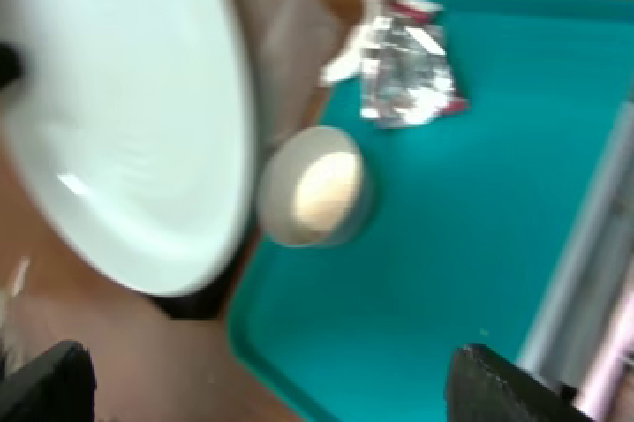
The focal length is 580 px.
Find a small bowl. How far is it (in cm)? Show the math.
Location: (315, 189)
Opposite edges: (314, 128), (314, 244)
Apparent size = 244 - 128 = 116 px
Physical size: about 11.4 cm
Depth = focal length * physical size / apparent size = 580 * 11.4 / 116 = 57.0 cm
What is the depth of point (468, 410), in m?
0.09
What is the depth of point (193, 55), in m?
0.19
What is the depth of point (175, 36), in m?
0.20
